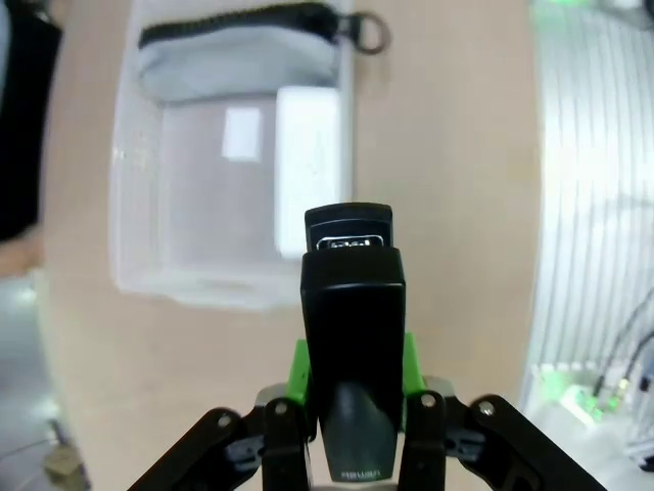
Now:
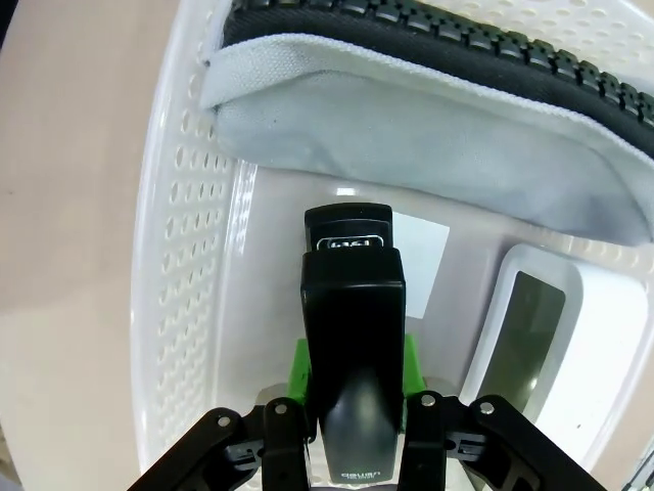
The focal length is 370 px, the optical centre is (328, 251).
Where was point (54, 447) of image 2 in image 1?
[82, 310]
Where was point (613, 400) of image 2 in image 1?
[340, 155]
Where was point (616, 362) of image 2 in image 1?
[326, 130]
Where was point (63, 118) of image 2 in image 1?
[93, 111]
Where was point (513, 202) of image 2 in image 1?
[268, 83]
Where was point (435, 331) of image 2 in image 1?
[269, 167]
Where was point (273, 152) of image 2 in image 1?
[171, 94]
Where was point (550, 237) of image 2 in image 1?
hidden
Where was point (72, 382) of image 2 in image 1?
[96, 249]
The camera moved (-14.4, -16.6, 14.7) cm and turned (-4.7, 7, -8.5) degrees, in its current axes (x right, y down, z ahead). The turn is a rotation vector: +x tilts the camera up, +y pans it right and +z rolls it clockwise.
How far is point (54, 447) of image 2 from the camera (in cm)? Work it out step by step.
In image 1: (82, 310)
Lens distortion: too large to triangulate
Depth ≈ 21.0 cm
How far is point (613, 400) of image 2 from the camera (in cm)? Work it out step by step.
In image 1: (340, 155)
Lens distortion: too large to triangulate
Depth ≈ 12.5 cm
